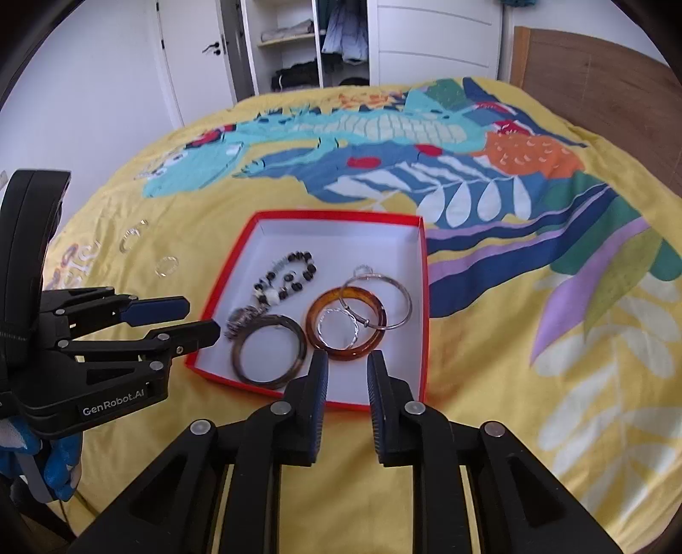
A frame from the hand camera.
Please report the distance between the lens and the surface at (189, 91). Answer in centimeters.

About 138.4cm.

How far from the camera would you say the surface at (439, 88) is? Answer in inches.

About 28.0in.

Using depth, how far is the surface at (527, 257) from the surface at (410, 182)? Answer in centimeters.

About 20.4cm.

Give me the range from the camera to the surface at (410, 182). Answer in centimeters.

About 36.8cm.

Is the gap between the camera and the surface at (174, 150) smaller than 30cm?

No.

